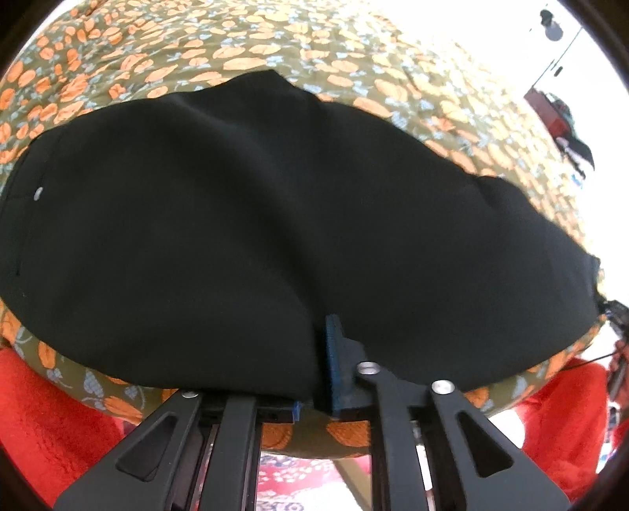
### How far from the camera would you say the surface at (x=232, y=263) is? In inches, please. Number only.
4.0

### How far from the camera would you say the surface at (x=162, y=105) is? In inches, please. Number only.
4.6

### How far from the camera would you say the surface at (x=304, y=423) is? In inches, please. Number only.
4.5

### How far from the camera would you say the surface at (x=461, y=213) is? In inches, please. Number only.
5.8

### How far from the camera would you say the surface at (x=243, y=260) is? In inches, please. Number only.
4.1

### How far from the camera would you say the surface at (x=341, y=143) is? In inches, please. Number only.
6.0

